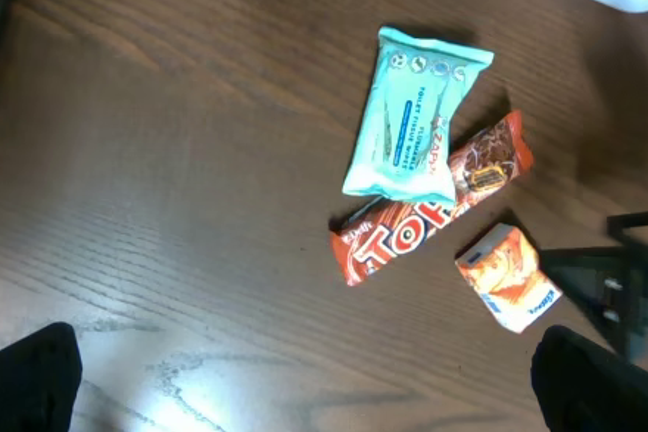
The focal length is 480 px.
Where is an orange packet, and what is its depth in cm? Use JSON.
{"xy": [498, 264], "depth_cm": 37.4}
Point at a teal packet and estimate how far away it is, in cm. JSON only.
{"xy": [429, 70], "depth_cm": 34.5}
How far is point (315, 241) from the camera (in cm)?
37.8
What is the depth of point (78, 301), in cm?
34.9
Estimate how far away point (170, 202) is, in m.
0.36
